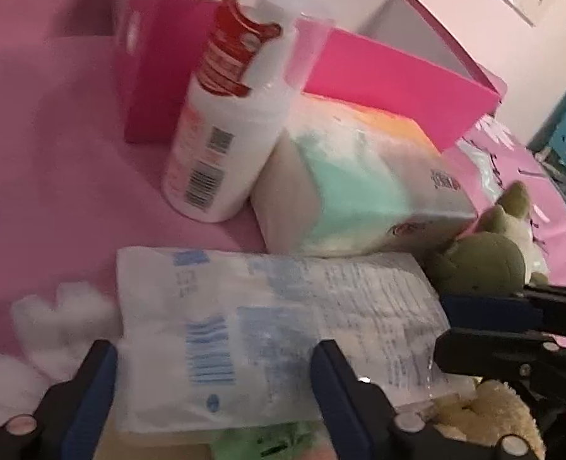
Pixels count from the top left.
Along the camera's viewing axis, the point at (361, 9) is 36.0cm out.
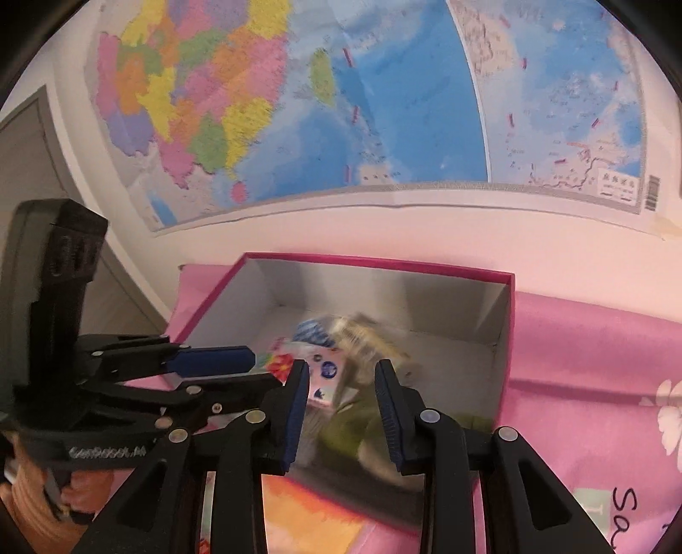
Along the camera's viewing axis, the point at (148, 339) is 14.2cm out.
